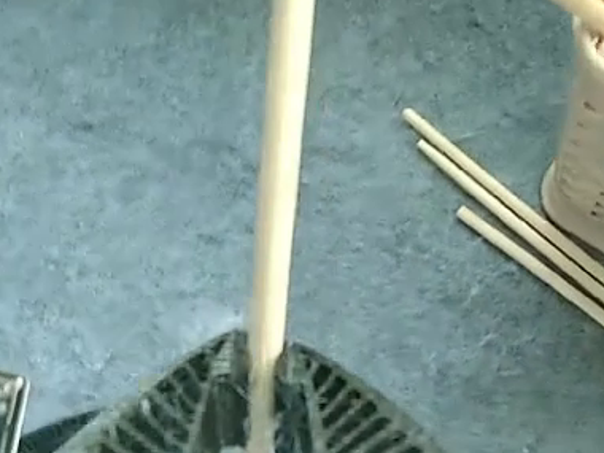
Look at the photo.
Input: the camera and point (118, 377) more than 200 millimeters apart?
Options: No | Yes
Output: Yes
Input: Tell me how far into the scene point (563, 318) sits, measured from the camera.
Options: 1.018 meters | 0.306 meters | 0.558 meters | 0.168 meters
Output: 0.306 meters
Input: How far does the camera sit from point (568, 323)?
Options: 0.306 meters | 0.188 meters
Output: 0.306 meters
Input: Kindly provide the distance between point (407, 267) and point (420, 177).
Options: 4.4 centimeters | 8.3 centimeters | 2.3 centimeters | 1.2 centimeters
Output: 4.4 centimeters
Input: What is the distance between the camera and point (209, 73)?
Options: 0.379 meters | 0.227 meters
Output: 0.379 meters
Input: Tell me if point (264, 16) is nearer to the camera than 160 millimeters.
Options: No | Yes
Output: No
